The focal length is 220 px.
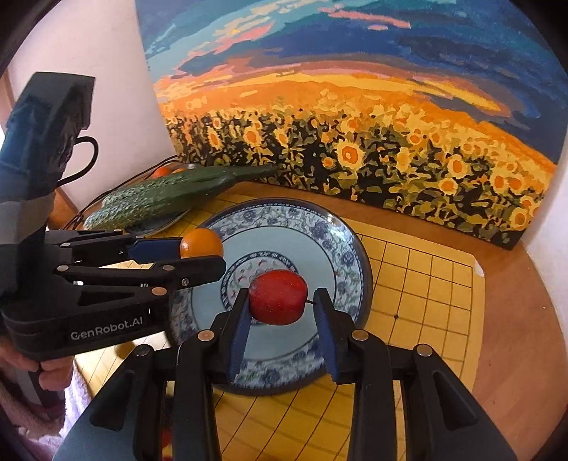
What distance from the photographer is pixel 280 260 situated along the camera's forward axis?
187mm

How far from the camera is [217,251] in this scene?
157 mm

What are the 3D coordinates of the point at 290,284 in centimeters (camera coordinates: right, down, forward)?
(0.3, 2.3, 10.6)

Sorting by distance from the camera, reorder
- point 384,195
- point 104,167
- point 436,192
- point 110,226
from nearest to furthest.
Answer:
point 436,192 < point 384,195 < point 110,226 < point 104,167

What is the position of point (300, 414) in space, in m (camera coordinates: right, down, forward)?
(0.011, 0.120, 0.112)

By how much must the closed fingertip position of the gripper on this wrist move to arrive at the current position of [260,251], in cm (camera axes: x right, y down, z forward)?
(-2.4, -2.4, 6.7)

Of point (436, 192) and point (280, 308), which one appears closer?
point (280, 308)

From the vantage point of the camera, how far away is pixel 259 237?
0.676 feet

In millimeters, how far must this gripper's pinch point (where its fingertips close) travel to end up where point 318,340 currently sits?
42

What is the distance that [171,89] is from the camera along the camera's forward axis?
0.214 meters

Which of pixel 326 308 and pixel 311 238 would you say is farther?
pixel 311 238

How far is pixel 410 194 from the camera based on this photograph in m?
0.185

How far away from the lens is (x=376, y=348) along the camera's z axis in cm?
6.5

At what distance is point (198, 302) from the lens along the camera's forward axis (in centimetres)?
17.2

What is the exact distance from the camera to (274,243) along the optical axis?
199 millimetres

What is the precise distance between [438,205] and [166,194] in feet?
0.930

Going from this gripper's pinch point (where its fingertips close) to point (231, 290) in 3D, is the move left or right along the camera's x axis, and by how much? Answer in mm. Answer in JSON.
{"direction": "left", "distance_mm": 46}

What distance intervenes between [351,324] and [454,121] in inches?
6.70

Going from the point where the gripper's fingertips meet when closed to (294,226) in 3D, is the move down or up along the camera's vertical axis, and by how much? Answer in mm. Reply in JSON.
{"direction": "up", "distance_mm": 47}

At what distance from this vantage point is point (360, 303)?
141 millimetres

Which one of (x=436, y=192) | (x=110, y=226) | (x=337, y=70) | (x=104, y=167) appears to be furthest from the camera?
(x=104, y=167)

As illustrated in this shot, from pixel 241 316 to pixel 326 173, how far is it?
0.176m

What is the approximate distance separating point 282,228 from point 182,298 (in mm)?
114

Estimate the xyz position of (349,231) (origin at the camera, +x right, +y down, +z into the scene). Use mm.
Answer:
(53, -6, 175)

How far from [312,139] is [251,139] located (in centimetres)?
7.5

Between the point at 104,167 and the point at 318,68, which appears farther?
the point at 104,167

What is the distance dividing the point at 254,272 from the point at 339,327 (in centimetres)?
11.4
